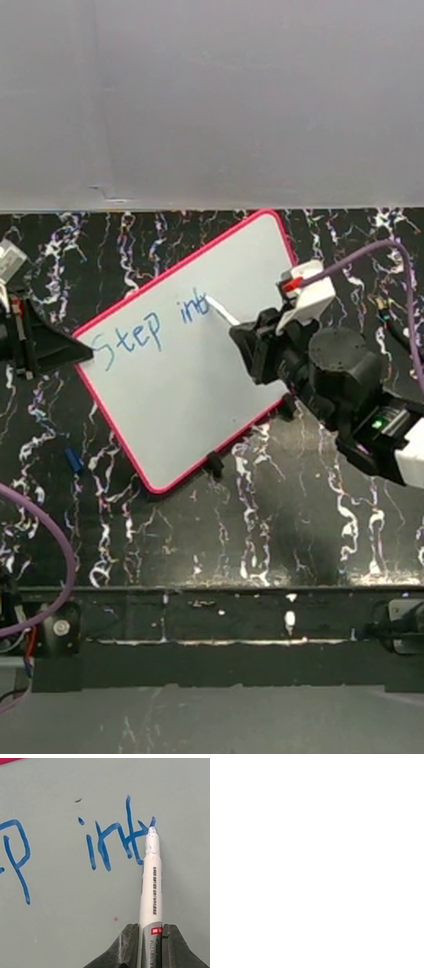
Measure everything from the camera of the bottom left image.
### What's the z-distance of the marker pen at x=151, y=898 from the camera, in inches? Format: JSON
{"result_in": 5.7}

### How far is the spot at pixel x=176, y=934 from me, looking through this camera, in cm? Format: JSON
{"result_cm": 12.2}

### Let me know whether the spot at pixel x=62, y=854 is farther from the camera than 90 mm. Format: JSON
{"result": true}

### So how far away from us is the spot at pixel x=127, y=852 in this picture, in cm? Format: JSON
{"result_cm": 19.7}

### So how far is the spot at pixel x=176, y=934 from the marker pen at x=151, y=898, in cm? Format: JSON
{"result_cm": 2.7}

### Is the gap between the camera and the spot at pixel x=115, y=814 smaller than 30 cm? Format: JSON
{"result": true}

